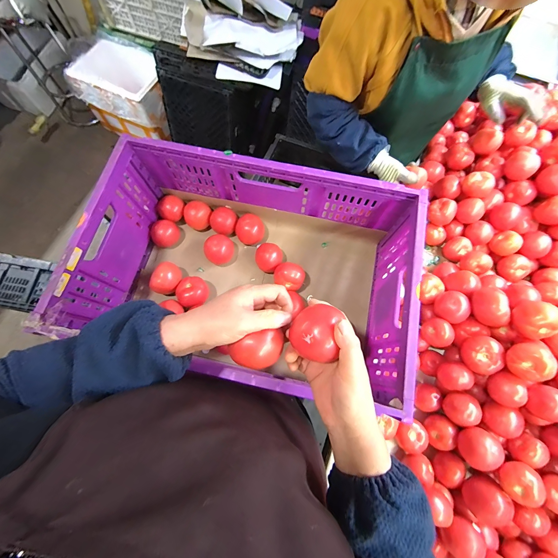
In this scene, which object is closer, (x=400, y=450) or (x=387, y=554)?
(x=387, y=554)

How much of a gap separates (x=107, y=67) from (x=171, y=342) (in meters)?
2.054

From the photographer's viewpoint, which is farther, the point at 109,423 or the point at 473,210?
the point at 473,210

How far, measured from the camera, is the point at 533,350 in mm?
505

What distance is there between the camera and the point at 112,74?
1613 millimetres

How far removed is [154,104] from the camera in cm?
150.3

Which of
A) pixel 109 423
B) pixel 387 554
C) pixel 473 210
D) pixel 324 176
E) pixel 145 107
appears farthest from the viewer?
pixel 145 107

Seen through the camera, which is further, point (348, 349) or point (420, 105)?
point (420, 105)

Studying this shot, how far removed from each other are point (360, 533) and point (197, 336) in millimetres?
246

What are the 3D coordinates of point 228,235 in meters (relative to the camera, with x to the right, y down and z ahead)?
(-0.128, -0.110, 0.677)

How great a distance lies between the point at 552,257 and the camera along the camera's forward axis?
65.8 centimetres

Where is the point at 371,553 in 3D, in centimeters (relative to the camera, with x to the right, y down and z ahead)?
(8.6, 25.7, 25.0)

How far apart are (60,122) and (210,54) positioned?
4.698ft

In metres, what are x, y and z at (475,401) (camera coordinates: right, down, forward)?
(0.416, 0.259, 0.565)

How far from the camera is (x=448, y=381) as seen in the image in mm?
590

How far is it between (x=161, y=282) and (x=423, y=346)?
0.634 metres

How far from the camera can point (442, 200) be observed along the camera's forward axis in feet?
2.263

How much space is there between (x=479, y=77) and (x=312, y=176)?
47.4 cm

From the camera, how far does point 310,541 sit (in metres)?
0.203

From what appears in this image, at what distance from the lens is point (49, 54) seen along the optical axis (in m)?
1.778

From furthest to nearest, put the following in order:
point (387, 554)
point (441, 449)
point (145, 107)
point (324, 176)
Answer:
point (145, 107), point (441, 449), point (324, 176), point (387, 554)

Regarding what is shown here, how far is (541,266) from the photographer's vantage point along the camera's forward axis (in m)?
0.680

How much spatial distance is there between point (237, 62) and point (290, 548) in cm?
151.2
